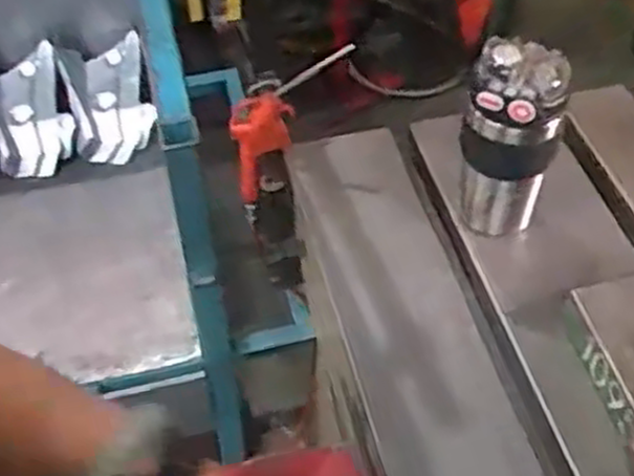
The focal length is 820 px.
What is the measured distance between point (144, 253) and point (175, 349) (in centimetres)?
16.4

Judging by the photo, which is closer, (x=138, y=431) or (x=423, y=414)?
(x=138, y=431)

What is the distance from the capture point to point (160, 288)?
1155 mm

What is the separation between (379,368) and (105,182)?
28.29 inches

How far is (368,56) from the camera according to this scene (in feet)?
7.831

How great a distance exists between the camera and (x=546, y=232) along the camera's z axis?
0.786m

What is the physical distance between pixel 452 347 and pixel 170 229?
2.057 feet

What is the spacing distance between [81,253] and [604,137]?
0.734m

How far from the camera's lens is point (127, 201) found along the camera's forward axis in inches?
48.92

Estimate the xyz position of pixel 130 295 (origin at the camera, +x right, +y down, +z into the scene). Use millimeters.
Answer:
(-260, 80, 1152)

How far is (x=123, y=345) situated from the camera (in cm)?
110.9

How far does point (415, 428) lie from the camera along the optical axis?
0.667 m

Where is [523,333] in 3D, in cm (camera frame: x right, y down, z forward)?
(18.0, 8.4, 71.6)

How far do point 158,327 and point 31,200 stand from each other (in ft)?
1.021

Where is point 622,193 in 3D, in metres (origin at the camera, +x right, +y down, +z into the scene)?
(0.293, -0.043, 0.786)

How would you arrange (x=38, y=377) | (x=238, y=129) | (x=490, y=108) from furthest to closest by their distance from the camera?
1. (x=238, y=129)
2. (x=490, y=108)
3. (x=38, y=377)

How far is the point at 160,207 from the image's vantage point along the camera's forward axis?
1237 mm

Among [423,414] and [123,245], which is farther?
[123,245]

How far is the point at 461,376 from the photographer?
26.47 inches

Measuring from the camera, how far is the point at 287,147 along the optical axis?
87.0cm

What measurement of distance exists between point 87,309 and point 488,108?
692mm

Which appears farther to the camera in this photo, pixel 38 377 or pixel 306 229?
pixel 306 229

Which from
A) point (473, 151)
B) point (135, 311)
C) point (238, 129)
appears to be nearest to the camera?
point (473, 151)
